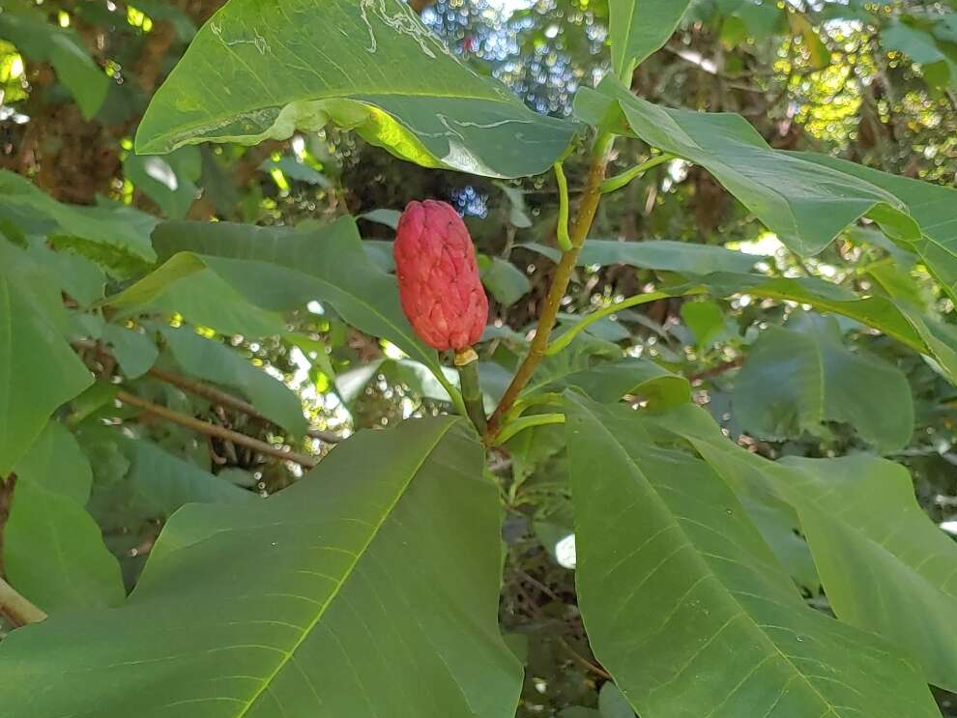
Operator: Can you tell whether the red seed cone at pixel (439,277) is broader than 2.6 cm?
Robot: yes
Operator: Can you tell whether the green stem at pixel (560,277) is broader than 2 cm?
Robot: no
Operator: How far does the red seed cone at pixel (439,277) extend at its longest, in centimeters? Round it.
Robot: 8 cm
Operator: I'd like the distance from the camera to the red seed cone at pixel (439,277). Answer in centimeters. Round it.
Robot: 80 cm
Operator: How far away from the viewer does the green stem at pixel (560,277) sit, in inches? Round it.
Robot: 31 in
